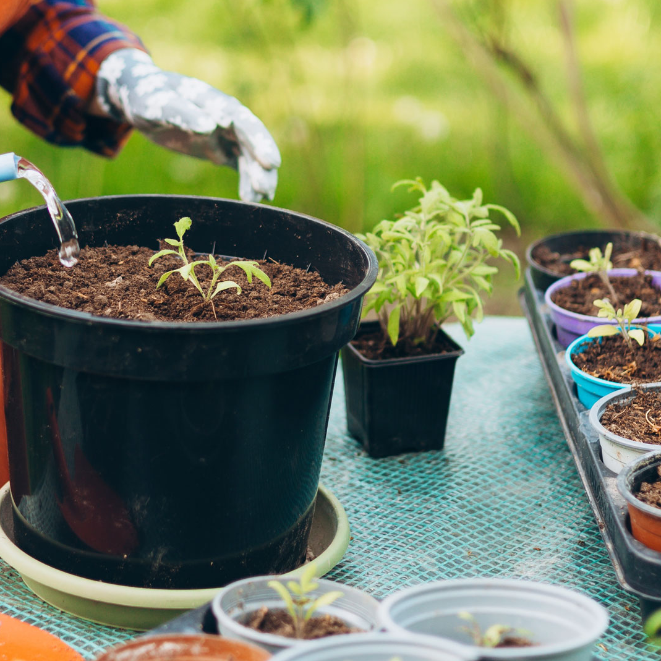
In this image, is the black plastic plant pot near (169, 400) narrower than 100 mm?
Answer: no
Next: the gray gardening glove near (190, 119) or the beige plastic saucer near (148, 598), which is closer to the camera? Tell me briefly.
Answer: The beige plastic saucer sits closer.
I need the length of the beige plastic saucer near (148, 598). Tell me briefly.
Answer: 218 mm, roughly.
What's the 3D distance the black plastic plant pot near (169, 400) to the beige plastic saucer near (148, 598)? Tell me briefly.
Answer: Roughly 139 mm.
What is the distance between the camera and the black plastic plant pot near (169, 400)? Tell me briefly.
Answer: It's about 993 mm away.
